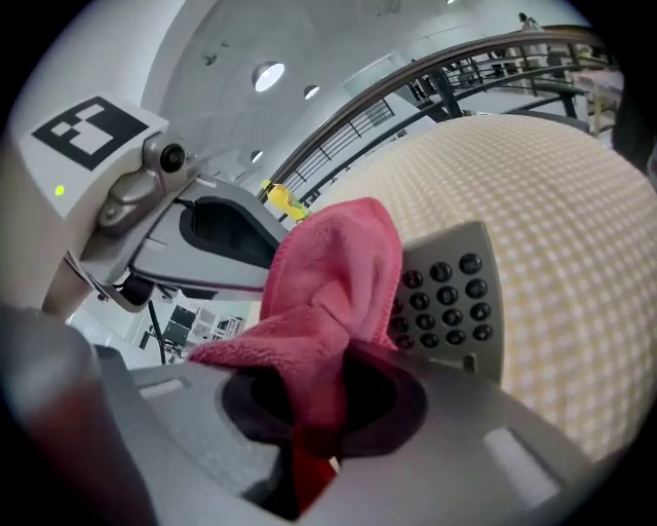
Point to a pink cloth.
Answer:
[334, 277]

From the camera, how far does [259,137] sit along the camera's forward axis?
4462 millimetres

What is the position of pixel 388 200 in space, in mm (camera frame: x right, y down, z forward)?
(120, -120, 292)

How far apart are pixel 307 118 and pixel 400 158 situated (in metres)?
6.653

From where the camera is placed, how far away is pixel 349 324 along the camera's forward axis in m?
0.074

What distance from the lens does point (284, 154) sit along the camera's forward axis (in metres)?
5.626

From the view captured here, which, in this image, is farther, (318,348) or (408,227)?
(408,227)

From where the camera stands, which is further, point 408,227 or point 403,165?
point 403,165

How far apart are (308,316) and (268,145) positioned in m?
7.271

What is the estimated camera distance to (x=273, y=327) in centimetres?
7.2

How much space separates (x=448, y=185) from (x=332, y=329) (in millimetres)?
278

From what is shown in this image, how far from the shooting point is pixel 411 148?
360 millimetres

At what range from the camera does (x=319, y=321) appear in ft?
0.238

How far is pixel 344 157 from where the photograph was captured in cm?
576.6

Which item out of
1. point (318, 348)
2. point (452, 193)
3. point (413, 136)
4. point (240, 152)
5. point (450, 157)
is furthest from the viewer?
point (240, 152)

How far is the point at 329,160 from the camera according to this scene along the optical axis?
5849 mm

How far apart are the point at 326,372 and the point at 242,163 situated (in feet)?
20.947

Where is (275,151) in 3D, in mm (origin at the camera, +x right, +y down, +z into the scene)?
(-2202, -4464, 5445)
